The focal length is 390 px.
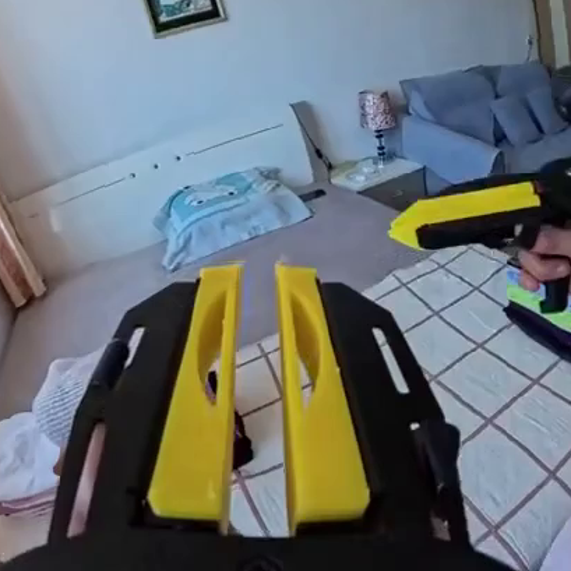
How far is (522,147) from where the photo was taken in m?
3.012

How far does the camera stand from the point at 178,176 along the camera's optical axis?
262.8 centimetres

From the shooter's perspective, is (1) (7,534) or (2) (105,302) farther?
(2) (105,302)

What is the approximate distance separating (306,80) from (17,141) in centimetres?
213.8

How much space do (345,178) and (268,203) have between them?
82.5 centimetres

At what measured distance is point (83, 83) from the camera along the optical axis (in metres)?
2.141

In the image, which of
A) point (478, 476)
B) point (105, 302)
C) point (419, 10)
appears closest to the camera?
point (478, 476)

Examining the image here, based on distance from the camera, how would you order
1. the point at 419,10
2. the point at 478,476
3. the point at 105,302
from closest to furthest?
1. the point at 478,476
2. the point at 105,302
3. the point at 419,10

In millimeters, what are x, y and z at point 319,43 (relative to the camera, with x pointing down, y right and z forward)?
(-1842, 294, 2675)

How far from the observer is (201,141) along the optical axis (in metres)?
2.599

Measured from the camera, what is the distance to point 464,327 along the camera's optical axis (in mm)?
1332

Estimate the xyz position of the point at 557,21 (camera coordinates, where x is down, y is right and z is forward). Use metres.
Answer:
(-2.988, 3.274, 3.323)

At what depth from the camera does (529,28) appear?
3485mm

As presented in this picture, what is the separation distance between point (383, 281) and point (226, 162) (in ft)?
5.199

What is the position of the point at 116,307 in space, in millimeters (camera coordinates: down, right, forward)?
(129, -925, 2023)

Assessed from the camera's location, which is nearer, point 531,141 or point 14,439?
point 14,439

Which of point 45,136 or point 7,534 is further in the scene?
point 45,136

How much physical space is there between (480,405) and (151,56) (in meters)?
2.668

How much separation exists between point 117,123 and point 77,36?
0.662 meters

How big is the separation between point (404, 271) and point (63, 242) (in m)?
2.251

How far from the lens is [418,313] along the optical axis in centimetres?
145.3

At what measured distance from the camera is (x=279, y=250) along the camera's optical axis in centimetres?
211.7

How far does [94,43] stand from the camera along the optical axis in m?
2.064
